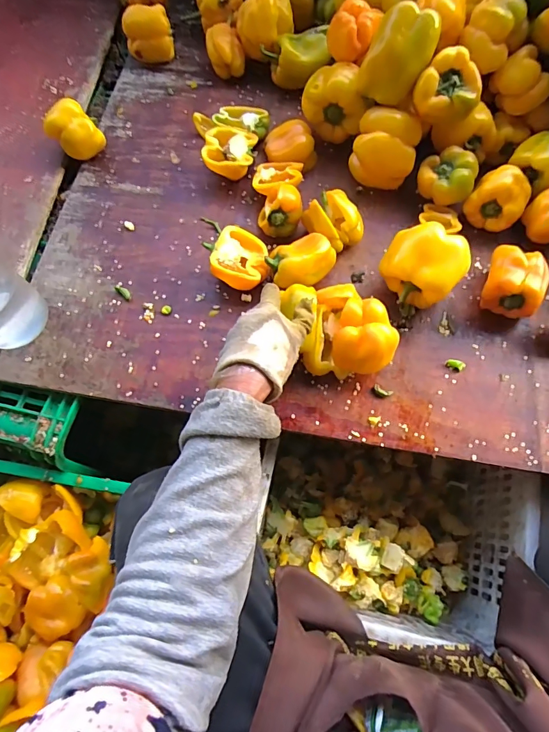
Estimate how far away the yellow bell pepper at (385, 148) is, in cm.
59.5
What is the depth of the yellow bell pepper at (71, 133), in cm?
63.2
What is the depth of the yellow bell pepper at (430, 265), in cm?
52.3
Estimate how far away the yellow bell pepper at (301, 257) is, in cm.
55.1
